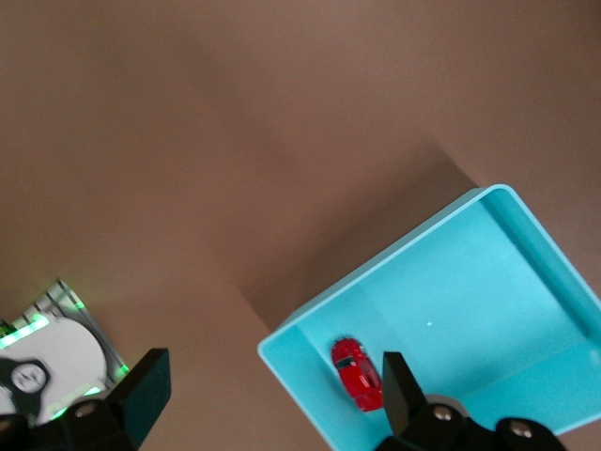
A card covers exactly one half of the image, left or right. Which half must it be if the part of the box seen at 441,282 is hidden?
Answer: Right
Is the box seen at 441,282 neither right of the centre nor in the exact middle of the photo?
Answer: No
